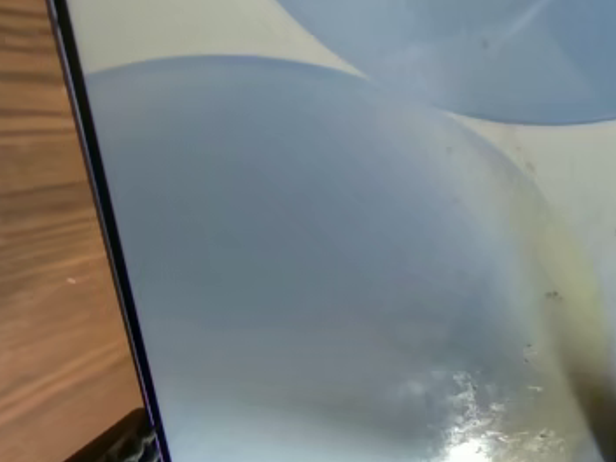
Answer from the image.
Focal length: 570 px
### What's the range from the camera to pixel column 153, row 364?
about 3.5 in

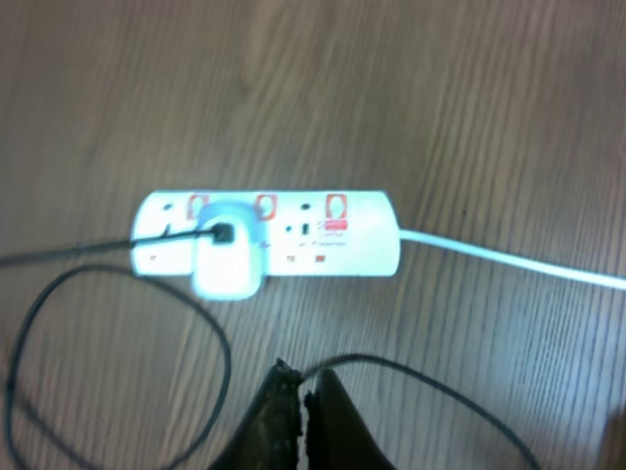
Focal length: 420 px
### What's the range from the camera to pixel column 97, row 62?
about 14.5 in

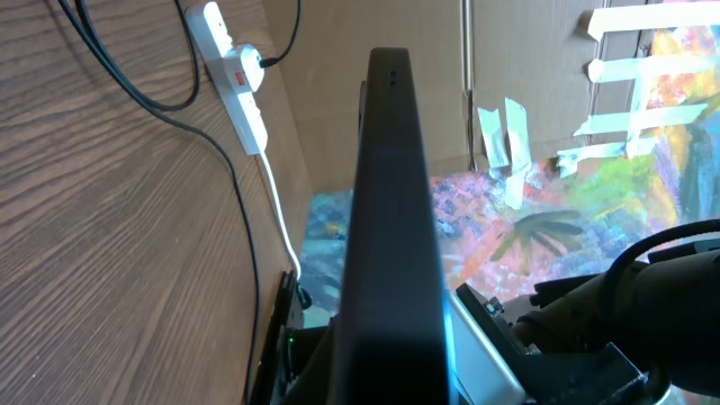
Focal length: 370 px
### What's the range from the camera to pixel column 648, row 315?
about 6.1 in

